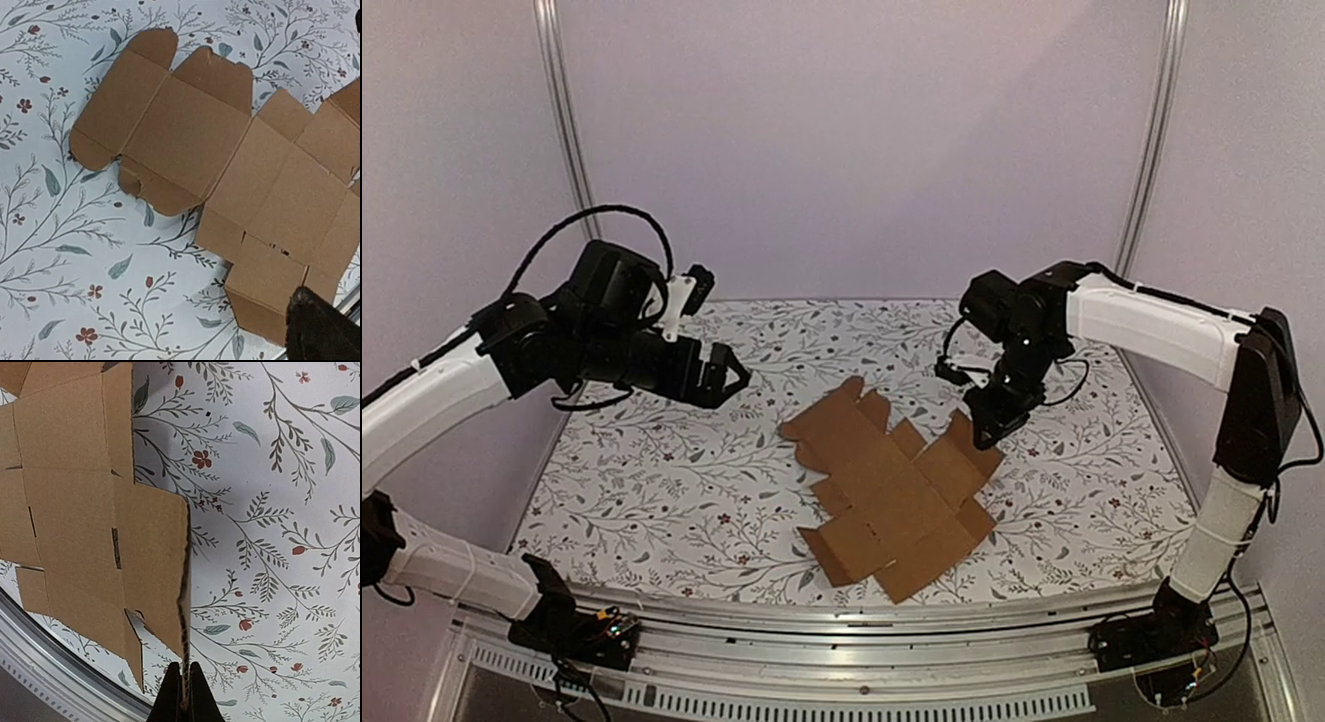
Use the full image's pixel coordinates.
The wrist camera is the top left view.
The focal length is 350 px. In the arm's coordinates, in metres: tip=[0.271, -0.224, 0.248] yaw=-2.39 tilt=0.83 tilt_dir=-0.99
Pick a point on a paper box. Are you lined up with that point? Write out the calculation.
Paper box: at (242, 169)
Going straight down, the gripper lands at: (91, 281)
Offset right in the image ≈ 0.145 m
Offset up in the image ≈ 0.110 m
Image right, in the arm's axes = (cos(yaw), sin(yaw)) = (cos(-2.39), sin(-2.39)) = (-0.731, -0.683)
Image up, in the arm's axes = (-sin(yaw), cos(yaw)) = (0.683, -0.731)
Move = offset right × image right + offset up × image up = 0.145 × (-0.731, -0.683) + 0.110 × (0.683, -0.731) = (-0.031, -0.179) m
Target = tip + move = (0.271, -0.224) + (-0.031, -0.179) = (0.240, -0.403) m
Length of the move = √((-0.031)² + (-0.179)²) = 0.182 m
Lined up (within 0.02 m)? 0.182 ≥ 0.02, so no
